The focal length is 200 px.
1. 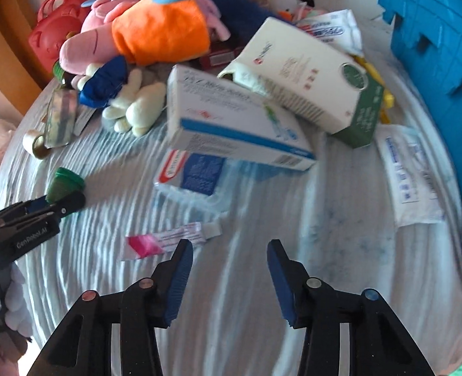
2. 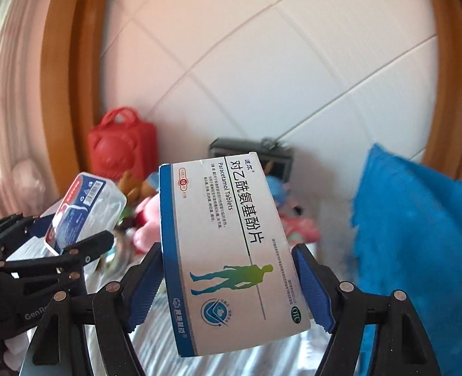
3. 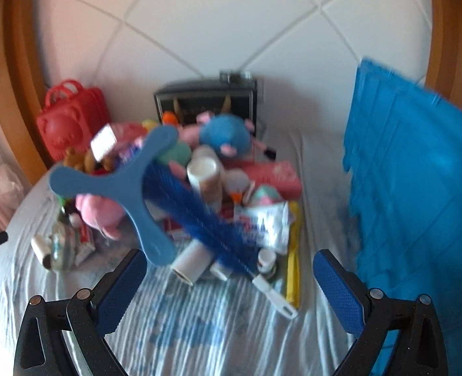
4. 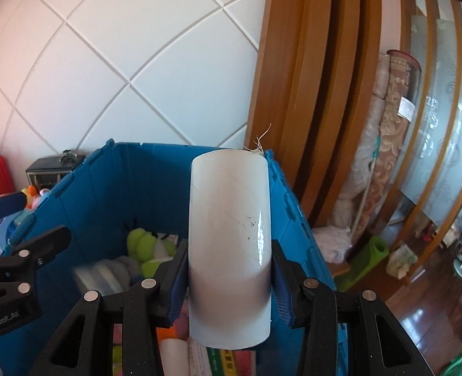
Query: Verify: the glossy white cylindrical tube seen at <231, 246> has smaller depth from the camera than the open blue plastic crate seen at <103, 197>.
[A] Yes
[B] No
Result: [A] Yes
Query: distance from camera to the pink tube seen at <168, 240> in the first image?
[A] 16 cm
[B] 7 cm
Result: [A] 16 cm
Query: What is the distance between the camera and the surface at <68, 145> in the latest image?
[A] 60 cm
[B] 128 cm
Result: [A] 60 cm
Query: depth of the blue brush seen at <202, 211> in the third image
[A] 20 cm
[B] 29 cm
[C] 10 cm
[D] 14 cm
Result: [B] 29 cm
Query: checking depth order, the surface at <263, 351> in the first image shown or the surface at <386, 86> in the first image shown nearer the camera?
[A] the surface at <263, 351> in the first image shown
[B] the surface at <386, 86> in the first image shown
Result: [A] the surface at <263, 351> in the first image shown
